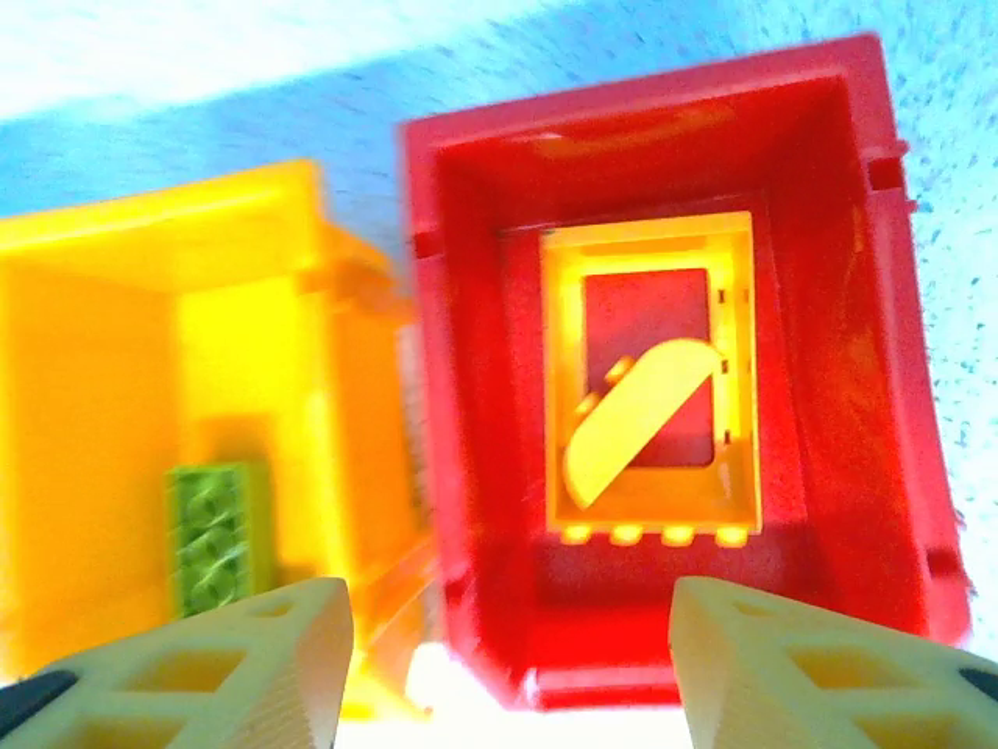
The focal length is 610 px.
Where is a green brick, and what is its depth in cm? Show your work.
Position in the image: (215, 532)
Endpoints: (173, 541), (272, 535)
Apparent size = √((272 - 173)² + (541 - 535)²) = 99 px
Real size ≈ 3.6 cm
Distance from the camera = focal length × real size / apparent size = 610 × 3.6 / 99 = 22.2 cm
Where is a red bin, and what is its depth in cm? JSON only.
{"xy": [452, 390], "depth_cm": 15.7}
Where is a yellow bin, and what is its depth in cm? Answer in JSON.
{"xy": [94, 390], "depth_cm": 21.6}
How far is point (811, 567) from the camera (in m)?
0.21
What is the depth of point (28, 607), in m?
0.19
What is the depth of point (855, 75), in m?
0.14
